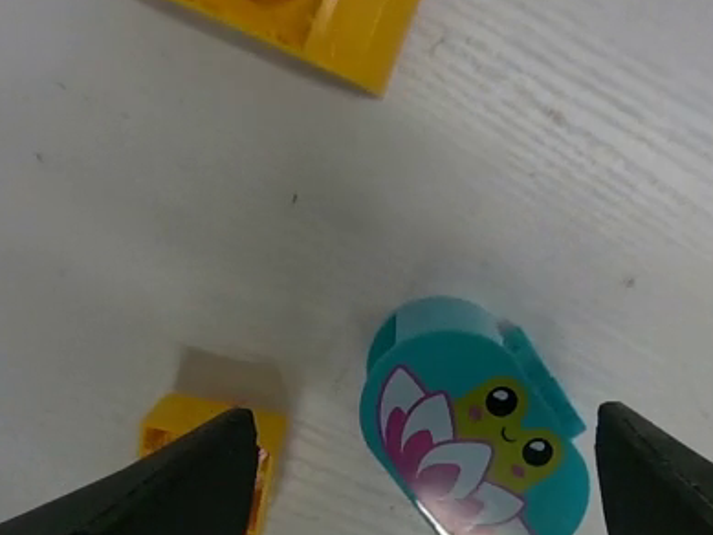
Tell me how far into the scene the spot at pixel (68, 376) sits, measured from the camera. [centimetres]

Close to 19 cm.

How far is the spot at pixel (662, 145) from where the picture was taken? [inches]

Its depth is about 7 in.

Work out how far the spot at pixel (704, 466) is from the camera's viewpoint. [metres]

About 0.10 m from the camera.

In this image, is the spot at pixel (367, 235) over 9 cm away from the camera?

yes

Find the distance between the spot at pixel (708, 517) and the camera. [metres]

The camera is 0.08 m from the spot at pixel (708, 517).

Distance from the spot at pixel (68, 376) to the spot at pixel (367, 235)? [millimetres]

My estimate is 85 mm.

